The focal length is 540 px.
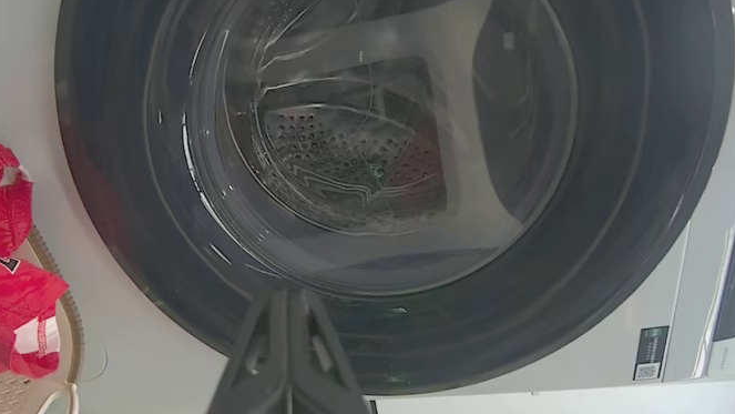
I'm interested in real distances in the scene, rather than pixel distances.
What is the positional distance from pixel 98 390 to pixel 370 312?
0.315 m

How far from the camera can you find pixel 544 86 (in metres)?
0.434

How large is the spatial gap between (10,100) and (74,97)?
7.6 centimetres

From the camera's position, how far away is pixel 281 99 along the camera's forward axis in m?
0.445

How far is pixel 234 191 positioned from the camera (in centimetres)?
46.6

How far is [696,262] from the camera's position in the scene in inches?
19.97

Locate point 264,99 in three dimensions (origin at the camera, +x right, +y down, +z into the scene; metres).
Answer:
(-0.084, -0.088, 0.442)

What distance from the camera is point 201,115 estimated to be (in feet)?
1.404

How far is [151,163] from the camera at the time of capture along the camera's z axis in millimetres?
412

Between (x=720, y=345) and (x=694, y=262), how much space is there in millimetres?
111

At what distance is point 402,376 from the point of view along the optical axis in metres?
0.477

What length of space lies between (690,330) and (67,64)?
1.912 ft

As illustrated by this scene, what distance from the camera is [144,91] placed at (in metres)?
0.392

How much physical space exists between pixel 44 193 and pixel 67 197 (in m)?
0.020

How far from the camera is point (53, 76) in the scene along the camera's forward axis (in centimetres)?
38.9

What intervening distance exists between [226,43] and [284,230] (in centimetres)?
16.7

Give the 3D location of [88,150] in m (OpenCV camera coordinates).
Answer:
(-0.209, -0.044, 0.384)

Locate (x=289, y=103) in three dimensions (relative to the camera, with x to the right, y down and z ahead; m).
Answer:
(-0.064, -0.085, 0.448)
